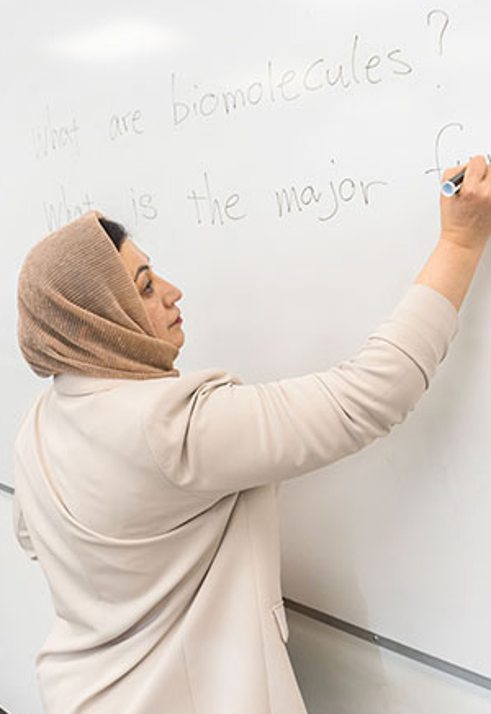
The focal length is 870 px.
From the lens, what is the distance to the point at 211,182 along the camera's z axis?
1307 millimetres

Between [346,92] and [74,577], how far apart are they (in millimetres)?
739

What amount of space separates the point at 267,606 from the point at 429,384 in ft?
1.19

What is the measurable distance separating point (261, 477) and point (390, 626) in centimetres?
35

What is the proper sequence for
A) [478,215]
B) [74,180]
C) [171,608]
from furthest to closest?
1. [74,180]
2. [171,608]
3. [478,215]

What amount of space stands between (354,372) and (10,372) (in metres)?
1.08

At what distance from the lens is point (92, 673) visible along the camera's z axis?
3.96 ft

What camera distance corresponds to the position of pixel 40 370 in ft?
3.69

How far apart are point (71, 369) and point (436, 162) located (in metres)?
0.50

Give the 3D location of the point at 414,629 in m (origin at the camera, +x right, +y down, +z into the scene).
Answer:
(0.23, 0.37, 1.15)

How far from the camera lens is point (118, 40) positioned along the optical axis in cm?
143

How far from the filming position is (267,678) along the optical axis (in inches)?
44.3

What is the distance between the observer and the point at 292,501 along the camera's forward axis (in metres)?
1.32

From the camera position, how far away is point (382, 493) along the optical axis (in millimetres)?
1165

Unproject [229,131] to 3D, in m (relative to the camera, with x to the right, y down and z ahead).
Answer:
(-0.02, -0.32, 1.26)

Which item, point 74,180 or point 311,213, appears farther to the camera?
point 74,180

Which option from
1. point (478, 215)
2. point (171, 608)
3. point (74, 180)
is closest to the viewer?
point (478, 215)

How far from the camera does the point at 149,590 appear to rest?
114 cm

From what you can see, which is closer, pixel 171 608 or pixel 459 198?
pixel 459 198

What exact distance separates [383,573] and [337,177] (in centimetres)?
54

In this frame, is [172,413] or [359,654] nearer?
[172,413]

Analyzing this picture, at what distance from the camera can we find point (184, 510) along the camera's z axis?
3.52 feet

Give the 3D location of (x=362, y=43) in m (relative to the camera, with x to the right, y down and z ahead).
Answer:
(0.14, -0.38, 1.06)
